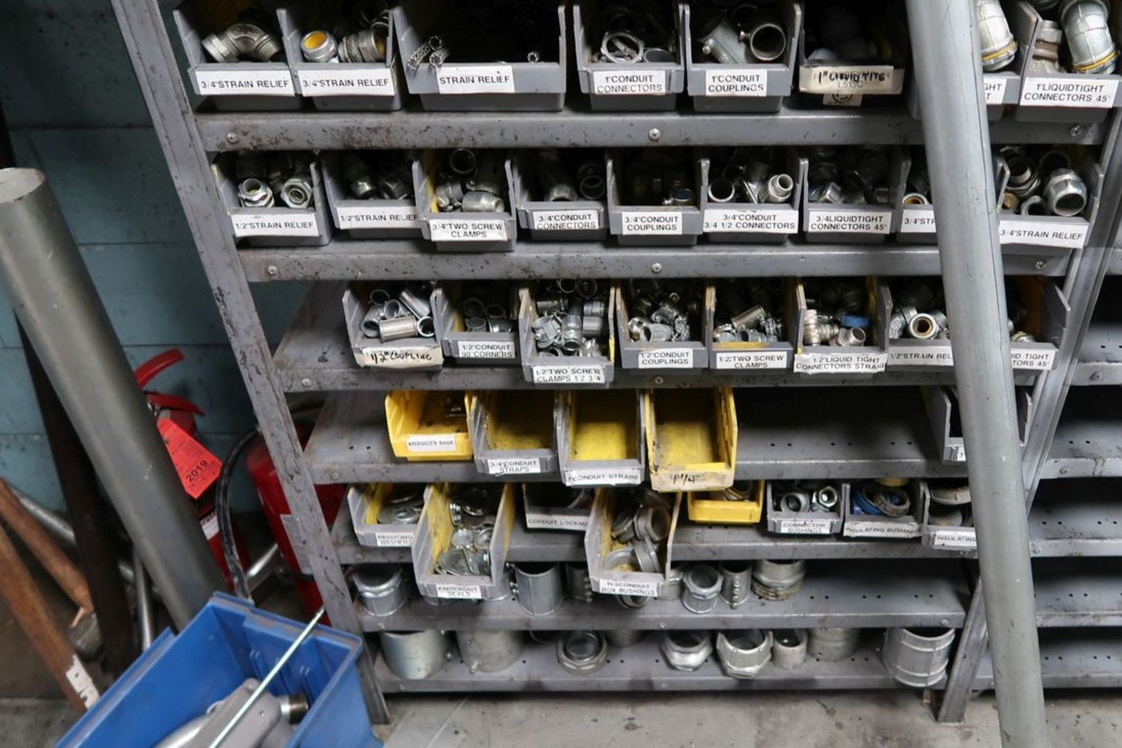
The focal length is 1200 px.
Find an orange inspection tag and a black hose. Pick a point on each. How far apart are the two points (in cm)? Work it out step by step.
Orange inspection tag: at (189, 458), depth ≈ 217.3 cm
Black hose: at (227, 517), depth ≈ 218.7 cm
Gap in the image plane ≈ 12.6 cm
Depth gap = 218.7 − 217.3 = 1.4 cm
Distance = √(gap in the image plane² + depth gap²) = √(12.6² + 1.4²) = 12.7 cm
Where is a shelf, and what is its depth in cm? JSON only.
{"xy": [601, 129], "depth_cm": 147.3}
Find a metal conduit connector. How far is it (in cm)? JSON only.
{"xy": [1088, 33], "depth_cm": 142.4}
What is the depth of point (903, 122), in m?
1.474
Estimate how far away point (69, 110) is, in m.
2.062
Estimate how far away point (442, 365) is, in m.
1.692
